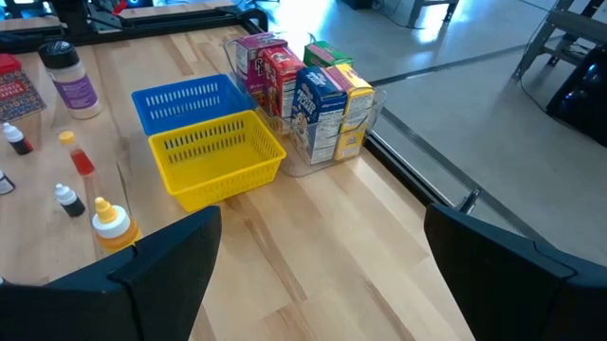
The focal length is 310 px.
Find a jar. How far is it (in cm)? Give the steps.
Position in the image: (58, 52)
Edge pixels: (56, 86), (85, 71)
Span in the image = sqrt((85 - 56)^2 + (86 - 71)^2) = 33 px
True span: about 4.7 cm
Depth = focal length * true span / span in the image = 310 * 4.7 / 33 = 44.2 cm
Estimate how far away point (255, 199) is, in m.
0.422
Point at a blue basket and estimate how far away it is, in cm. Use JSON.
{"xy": [184, 103], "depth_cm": 51.5}
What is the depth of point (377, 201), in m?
0.439
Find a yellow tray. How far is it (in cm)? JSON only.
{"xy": [218, 155], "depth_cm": 46.8}
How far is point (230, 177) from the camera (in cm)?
37.6
